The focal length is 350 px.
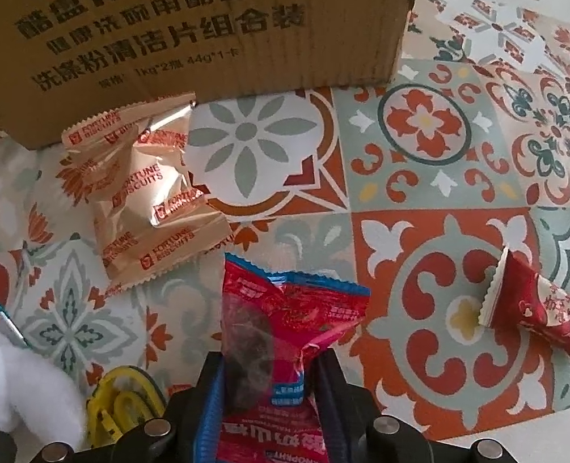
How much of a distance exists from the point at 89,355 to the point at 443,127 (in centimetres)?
20.7

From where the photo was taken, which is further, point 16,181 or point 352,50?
point 16,181

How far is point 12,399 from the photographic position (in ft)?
0.332

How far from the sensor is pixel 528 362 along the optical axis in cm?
11.9

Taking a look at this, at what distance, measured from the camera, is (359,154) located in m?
0.160

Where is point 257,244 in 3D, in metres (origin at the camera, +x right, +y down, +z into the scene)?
(-0.012, 0.006, 0.149)

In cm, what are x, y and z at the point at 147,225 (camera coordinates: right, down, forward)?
(-5.4, -0.3, 13.0)

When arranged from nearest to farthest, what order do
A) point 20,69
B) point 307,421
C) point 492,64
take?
point 307,421 < point 20,69 < point 492,64

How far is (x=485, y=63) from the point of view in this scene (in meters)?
0.177

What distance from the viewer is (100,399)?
0.114 meters

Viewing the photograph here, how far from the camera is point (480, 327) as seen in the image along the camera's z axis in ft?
0.417

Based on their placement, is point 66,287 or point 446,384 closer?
point 446,384

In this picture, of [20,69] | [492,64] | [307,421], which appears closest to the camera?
[307,421]

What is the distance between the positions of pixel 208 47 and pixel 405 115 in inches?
3.97

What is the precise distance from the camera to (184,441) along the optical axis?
0.067 metres

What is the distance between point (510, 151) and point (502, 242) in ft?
0.178

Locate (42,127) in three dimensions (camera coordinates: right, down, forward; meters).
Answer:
(-0.142, -0.066, 0.165)

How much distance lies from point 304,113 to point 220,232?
77mm

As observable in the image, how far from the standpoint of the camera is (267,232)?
0.150m

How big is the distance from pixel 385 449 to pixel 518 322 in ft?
0.284

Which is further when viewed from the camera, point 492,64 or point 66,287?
point 492,64

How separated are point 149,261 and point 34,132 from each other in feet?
0.404

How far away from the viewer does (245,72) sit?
157 mm
